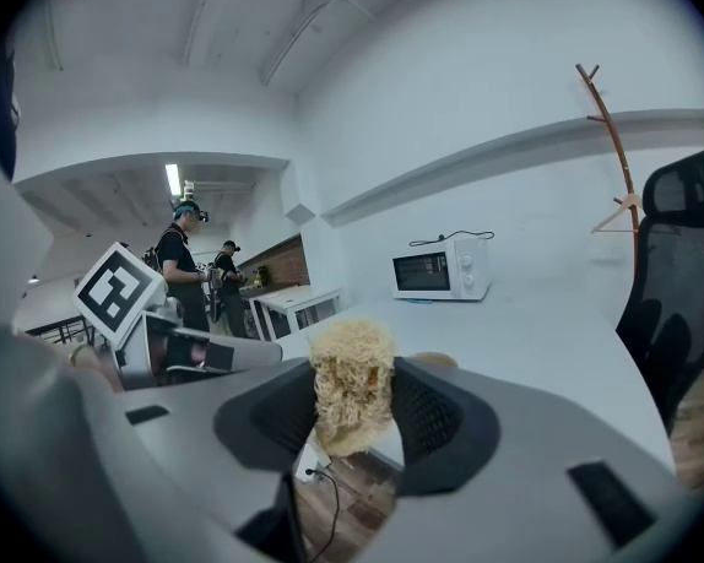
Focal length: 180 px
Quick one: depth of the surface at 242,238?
415.9 cm
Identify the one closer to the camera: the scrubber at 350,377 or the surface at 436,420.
the surface at 436,420
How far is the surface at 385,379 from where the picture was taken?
10.0 cm
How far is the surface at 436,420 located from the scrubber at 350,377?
4.9 cm
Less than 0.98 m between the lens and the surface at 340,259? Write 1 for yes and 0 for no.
0
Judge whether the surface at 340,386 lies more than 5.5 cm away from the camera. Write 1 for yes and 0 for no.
1
